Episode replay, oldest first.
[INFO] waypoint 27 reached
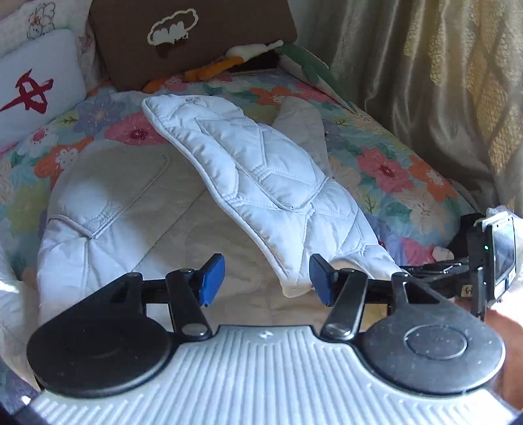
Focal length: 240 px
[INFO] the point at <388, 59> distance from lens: 79.5 centimetres
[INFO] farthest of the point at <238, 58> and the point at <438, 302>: The point at <238, 58>
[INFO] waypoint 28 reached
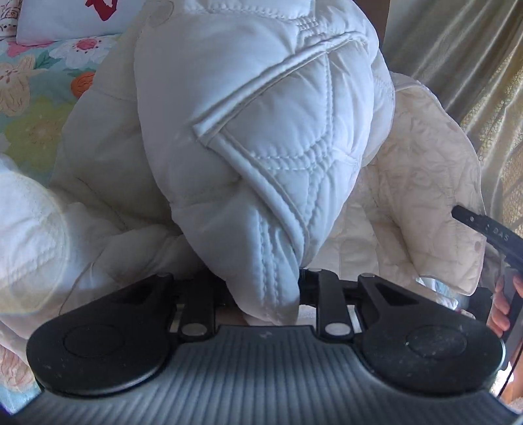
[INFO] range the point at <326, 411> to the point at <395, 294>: 5.8 centimetres
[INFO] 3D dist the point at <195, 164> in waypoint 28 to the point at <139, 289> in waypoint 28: 5.0 centimetres
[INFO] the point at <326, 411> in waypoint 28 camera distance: 3.5 centimetres
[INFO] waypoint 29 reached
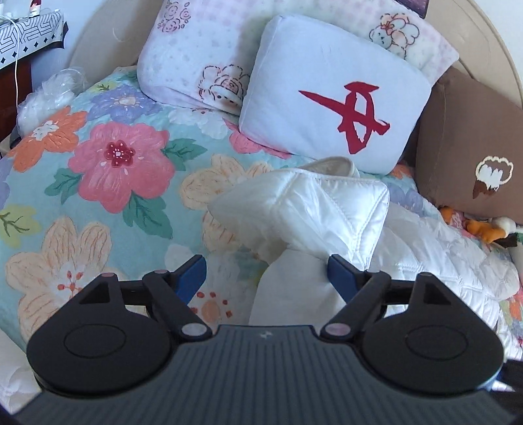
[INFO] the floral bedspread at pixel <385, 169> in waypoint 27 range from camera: 58.2 centimetres
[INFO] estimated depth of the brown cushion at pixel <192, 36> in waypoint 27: 54.6 centimetres
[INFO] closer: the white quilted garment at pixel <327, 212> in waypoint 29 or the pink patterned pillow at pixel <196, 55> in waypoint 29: The white quilted garment
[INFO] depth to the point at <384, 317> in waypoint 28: 6.2 centimetres
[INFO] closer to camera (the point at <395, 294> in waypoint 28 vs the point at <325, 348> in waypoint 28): The point at <325, 348> in waypoint 28
